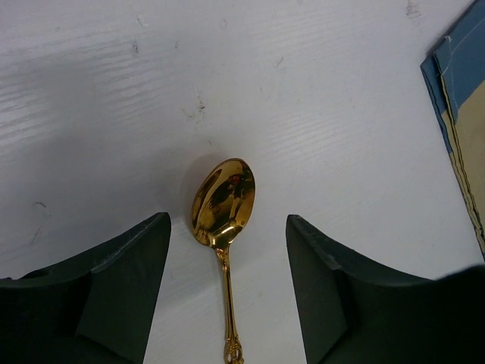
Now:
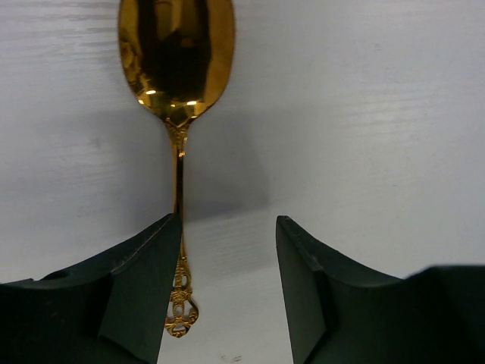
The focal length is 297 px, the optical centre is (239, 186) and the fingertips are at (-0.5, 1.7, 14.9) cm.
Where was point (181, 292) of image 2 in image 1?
[236, 363]
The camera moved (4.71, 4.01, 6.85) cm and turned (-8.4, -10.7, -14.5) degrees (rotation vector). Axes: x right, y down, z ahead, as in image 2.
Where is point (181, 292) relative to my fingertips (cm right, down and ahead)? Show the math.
In image 1: (236, 363)
Lens distortion: small
Without the rotation = (236, 363) rotated by (8.4, 10.7, 14.5) degrees = (253, 310)
Disparity in x = 253 − 181 = 72 px
Pixels from centre = 253 − 239 = 14 px
Depth = (focal length × move right − pixels from centre × move ahead) / disparity = (297 × 4.71 − 14 × 6.85) / 72 = (1398.87 − 95.9) / 72 = 1302.97 / 72 = 18.1 cm
Right of the camera = (x − centre x) × depth / focal length = (181 − 239) × 18.1 / 297 = -3.5 cm
Down from the camera = (y − centre y) × depth / focal length = (292 − 186) × 18.1 / 297 = 6.5 cm
Offset = (right, down, depth) − fingertips = (-3.5, 6.5, 18.1) − (-0.5, 1.7, 14.9) = (-3.0, 4.8, 3.2) cm
Between the fingers? no
